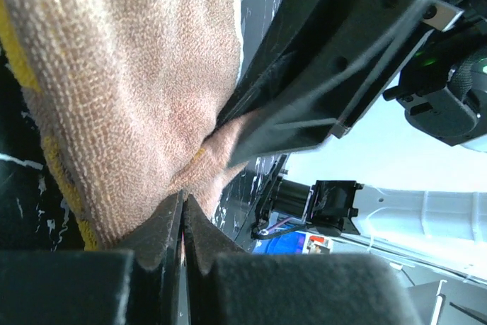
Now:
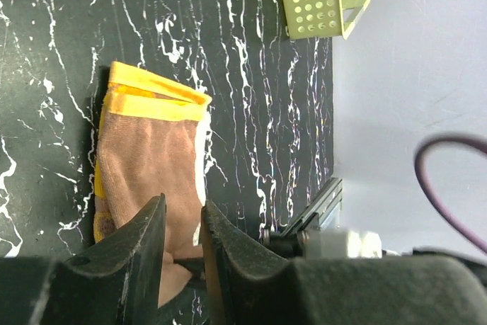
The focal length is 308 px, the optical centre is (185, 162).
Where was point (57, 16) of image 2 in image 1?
out of view
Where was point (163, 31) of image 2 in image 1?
out of view
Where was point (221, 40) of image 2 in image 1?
out of view
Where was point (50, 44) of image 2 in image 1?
out of view
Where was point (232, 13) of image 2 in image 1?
out of view
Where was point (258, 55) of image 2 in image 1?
out of view
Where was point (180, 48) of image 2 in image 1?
out of view
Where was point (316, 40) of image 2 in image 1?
out of view
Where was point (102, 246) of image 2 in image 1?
on the gripper
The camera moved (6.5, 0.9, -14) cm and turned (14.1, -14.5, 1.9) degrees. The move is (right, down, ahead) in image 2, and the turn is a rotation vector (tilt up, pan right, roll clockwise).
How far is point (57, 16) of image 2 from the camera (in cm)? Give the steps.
Same point in image 1: out of view, so can't triangulate
Depth: about 20.9 cm
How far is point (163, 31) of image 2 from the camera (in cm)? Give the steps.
Same point in image 1: out of view, so can't triangulate
Depth: about 28.5 cm
